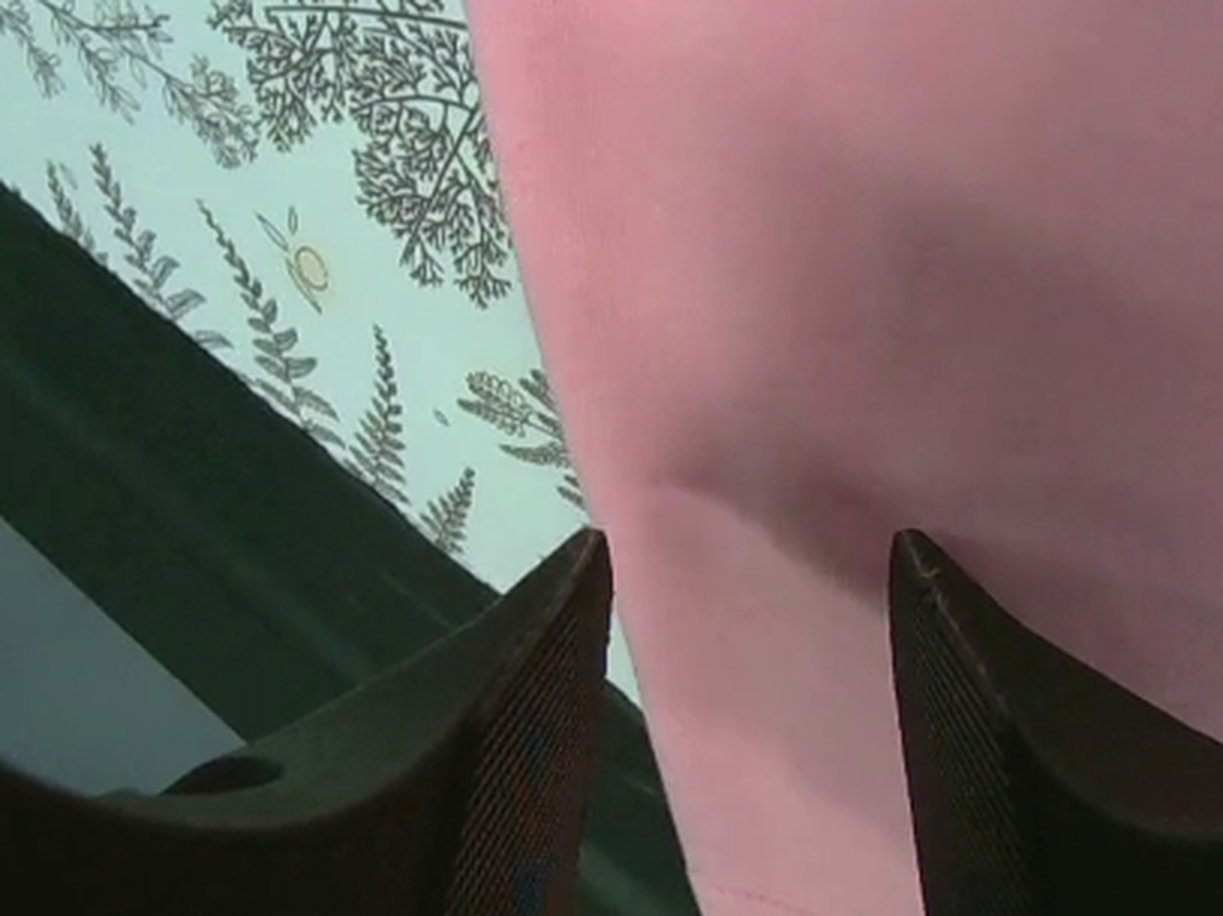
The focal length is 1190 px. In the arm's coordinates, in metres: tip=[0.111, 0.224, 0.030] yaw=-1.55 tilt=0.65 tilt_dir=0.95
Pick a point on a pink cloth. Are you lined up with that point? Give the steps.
Pink cloth: pixel (1107, 127)
Where the gripper would land if lowered straight down: (818, 487)
Error right in the picture ≈ 0.032 m
Error up in the picture ≈ 0.055 m
Picture right, in the arm's axes = (cos(yaw), sin(yaw)) = (cos(-1.55), sin(-1.55)) = (0.021, -1.000)
Picture up, in the arm's axes = (-sin(yaw), cos(yaw)) = (1.000, 0.021)
Move = error right * picture right + error up * picture up = 0.032 * (0.021, -1.000) + 0.055 * (1.000, 0.021) = (0.056, -0.031) m
Goal = tip + move = (0.111, 0.224) + (0.056, -0.031) = (0.167, 0.193) m
Distance to move = sqrt(0.056^2 + (-0.031)^2) = 0.064 m
Lined up (within 0.02 m)? 0.064 >= 0.02, so no
